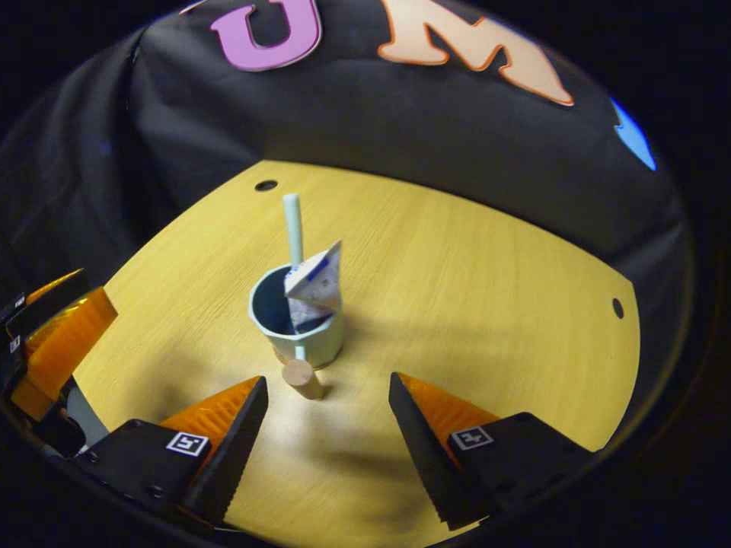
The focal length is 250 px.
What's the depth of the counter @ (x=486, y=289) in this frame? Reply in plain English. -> Seen from the camera, the counter @ (x=486, y=289) lies at a depth of 14.2 inches.
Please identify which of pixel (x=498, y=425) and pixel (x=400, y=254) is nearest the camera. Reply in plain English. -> In this photo, of pixel (x=498, y=425) and pixel (x=400, y=254), the one closer to the camera is pixel (x=498, y=425).
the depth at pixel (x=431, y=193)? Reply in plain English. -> The depth of pixel (x=431, y=193) is 21.0 inches.
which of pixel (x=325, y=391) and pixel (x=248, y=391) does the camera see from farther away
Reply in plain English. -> Of pixel (x=325, y=391) and pixel (x=248, y=391), the one farther from the camera is pixel (x=325, y=391).
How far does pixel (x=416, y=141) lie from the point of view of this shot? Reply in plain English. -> The distance between the lens and pixel (x=416, y=141) is 17.3 inches.
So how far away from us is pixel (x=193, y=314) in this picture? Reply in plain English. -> Along the camera's viewing axis, pixel (x=193, y=314) is 11.7 inches out.
